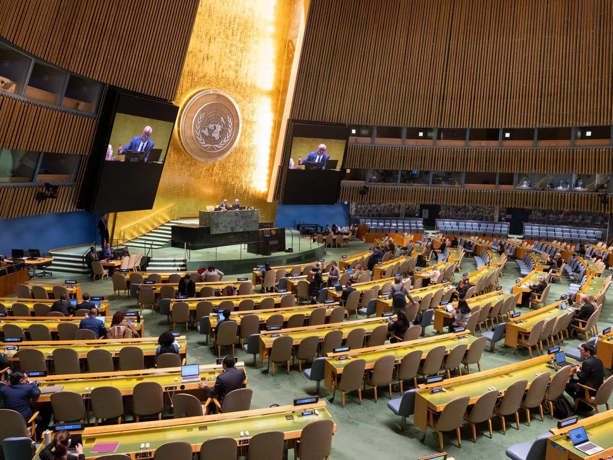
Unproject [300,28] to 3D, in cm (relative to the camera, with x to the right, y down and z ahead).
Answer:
(-27, -997, 2400)

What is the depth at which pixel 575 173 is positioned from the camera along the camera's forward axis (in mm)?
23951

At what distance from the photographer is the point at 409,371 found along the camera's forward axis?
7.18 metres

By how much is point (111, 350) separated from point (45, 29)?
999 cm

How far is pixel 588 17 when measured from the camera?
72.7 ft

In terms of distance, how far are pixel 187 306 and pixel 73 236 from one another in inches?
427

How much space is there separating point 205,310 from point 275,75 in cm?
1684

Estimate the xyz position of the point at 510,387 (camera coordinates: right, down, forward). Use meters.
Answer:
(2.53, 1.95, 5.94)

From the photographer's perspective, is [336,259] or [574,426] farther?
[336,259]

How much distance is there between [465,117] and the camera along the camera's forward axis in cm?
2513

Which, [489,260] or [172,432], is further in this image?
[489,260]

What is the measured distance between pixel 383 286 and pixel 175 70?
11856 mm

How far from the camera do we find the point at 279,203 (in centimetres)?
2431

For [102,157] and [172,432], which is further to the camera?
[102,157]

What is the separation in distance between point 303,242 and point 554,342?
13828mm

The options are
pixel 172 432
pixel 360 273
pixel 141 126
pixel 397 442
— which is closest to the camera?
pixel 172 432

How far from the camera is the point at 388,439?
599cm

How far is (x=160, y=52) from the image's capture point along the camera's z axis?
17619 millimetres

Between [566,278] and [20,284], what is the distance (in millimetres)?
17407

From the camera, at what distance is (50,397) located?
218 inches

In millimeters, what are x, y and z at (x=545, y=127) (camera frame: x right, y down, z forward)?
(12147, -5215, 24379)

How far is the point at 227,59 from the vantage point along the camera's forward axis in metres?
21.8

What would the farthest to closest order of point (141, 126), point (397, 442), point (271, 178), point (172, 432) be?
point (271, 178) > point (141, 126) > point (397, 442) > point (172, 432)
